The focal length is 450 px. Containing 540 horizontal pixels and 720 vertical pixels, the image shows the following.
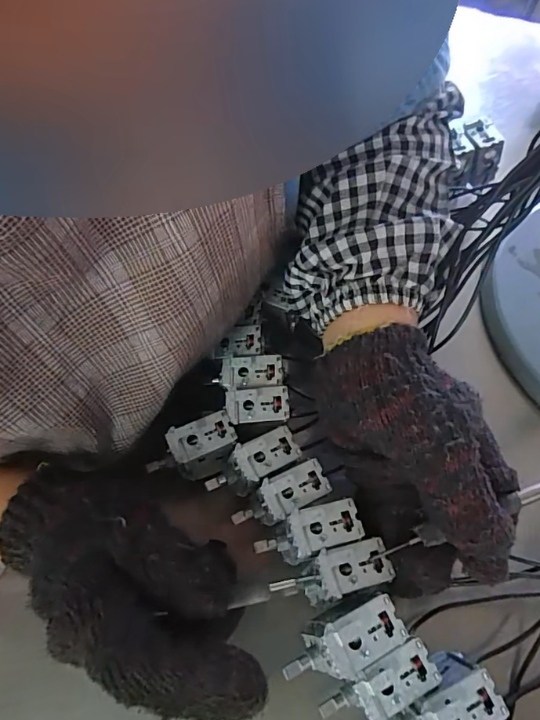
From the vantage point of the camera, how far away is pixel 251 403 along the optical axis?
0.916 ft

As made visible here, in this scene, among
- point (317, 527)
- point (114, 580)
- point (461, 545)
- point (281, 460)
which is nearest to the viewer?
point (114, 580)

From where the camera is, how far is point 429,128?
0.291 m

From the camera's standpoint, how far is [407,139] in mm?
282

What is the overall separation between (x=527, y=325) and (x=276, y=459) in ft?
0.797

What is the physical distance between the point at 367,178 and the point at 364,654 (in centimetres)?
24.7

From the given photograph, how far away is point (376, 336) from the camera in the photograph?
9.20 inches

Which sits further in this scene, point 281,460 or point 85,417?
point 281,460

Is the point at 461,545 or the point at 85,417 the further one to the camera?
the point at 85,417

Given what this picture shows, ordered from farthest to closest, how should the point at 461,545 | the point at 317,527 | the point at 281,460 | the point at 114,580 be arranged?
the point at 281,460 → the point at 317,527 → the point at 461,545 → the point at 114,580

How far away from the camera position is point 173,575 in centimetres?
18.9

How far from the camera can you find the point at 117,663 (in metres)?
0.164

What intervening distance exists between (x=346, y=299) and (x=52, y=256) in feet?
0.486

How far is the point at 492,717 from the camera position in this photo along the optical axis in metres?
0.191

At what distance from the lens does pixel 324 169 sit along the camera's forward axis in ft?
0.971

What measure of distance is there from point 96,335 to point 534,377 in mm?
309

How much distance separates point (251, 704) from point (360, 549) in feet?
0.293

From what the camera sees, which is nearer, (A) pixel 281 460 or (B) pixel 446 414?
(B) pixel 446 414

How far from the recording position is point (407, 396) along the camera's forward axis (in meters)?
0.216

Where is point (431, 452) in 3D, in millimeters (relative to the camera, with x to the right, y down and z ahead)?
(75, 43, 208)

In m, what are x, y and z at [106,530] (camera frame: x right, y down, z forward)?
(-0.070, 0.074, 0.192)

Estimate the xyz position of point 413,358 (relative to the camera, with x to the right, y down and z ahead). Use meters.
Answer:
(0.073, 0.000, 0.230)
